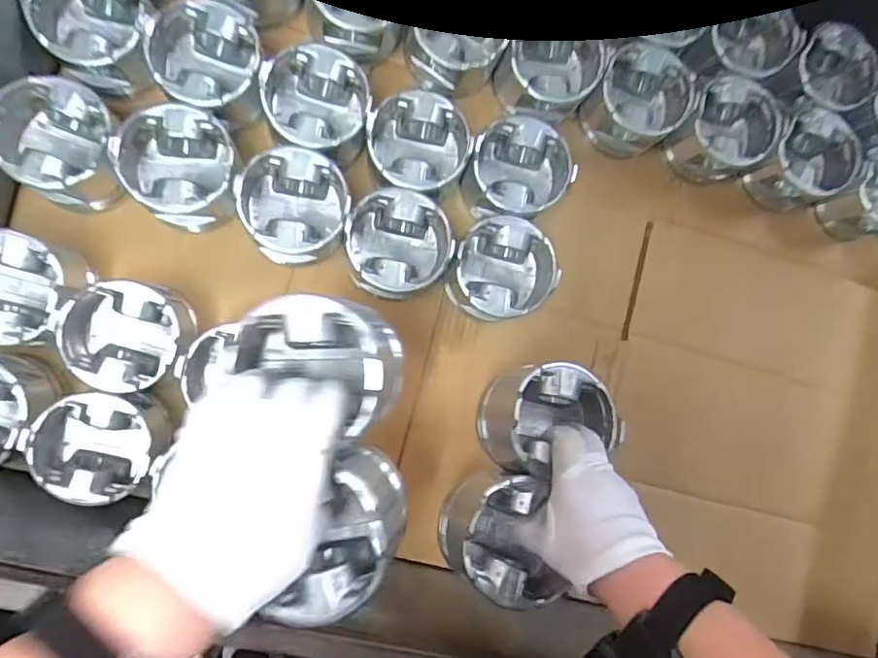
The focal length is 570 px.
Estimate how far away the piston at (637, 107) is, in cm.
65.9
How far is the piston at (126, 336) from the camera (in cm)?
54.6
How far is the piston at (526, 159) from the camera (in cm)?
61.4
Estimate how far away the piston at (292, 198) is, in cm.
55.8
